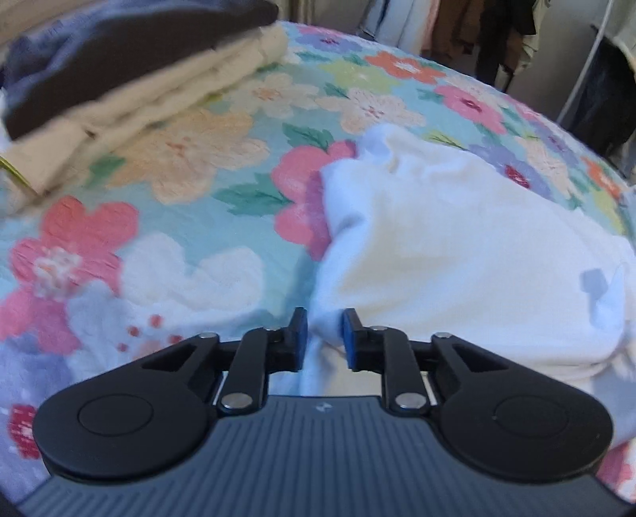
Operator: does the floral bedspread seen at <179, 222> exceed 12 cm in distance from the camera
(yes/no)
Robot: yes
Operator: What's the depth to the spot at <99, 76>, in cm?
Robot: 19.8 cm
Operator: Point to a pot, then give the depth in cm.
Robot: no pot in view
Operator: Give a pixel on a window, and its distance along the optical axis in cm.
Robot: not in frame
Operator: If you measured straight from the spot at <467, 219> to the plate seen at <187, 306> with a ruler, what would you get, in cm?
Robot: not in this picture
